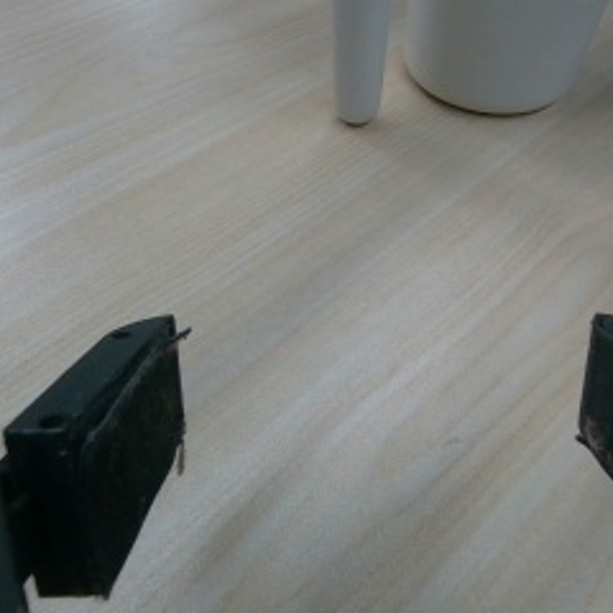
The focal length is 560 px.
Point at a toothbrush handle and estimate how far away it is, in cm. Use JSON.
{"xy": [361, 26], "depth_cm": 17.5}
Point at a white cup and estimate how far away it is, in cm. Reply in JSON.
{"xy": [496, 52], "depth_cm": 19.2}
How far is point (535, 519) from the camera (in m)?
0.124
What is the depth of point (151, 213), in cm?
18.0
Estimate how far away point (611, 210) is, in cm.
18.6
